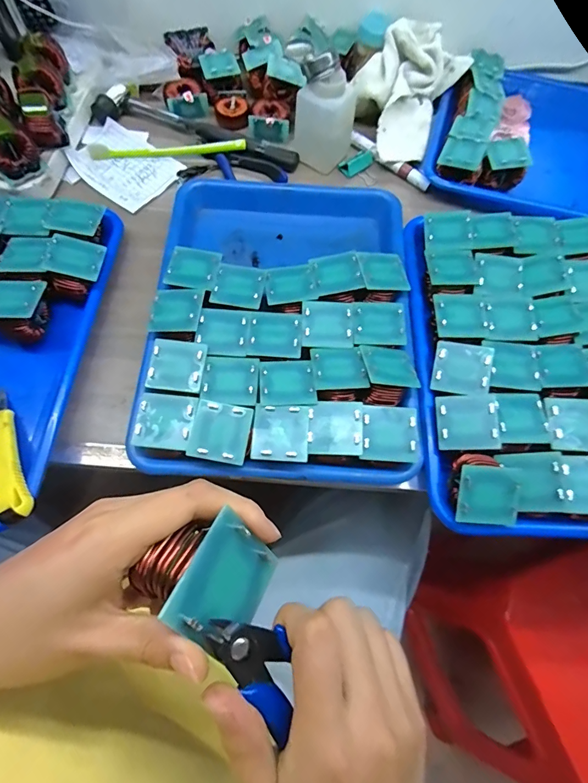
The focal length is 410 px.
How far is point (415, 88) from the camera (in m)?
0.469
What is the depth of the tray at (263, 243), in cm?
39.8
